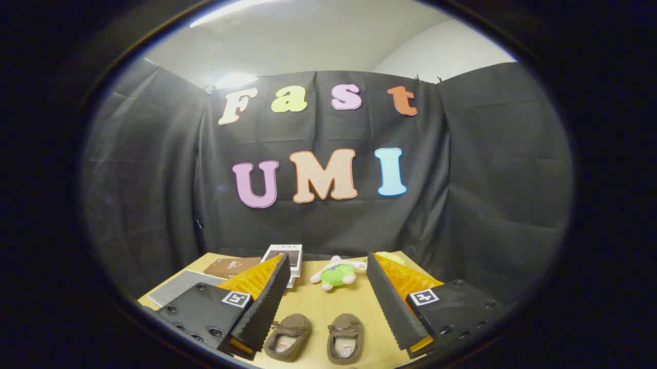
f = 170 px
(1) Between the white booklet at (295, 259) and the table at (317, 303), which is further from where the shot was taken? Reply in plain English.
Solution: In terms of distance to the camera, between the table at (317, 303) and the white booklet at (295, 259) the larger belongs to the white booklet.
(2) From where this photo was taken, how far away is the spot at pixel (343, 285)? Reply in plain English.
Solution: Relative to the camera, the spot at pixel (343, 285) sits at a depth of 22.8 inches.
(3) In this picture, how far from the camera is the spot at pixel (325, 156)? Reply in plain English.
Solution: The spot at pixel (325, 156) appears at a camera distance of 38.8 inches.
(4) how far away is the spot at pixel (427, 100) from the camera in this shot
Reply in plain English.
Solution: The spot at pixel (427, 100) lies at roughly 39.6 inches from the camera.
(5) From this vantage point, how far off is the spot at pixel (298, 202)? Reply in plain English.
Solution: The depth of the spot at pixel (298, 202) is 38.7 inches.
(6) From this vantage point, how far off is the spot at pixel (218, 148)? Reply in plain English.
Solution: Measured from the camera, the spot at pixel (218, 148) is 37.4 inches away.
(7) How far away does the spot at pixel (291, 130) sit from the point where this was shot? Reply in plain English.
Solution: Judging by eye, the spot at pixel (291, 130) is 38.6 inches from the camera.
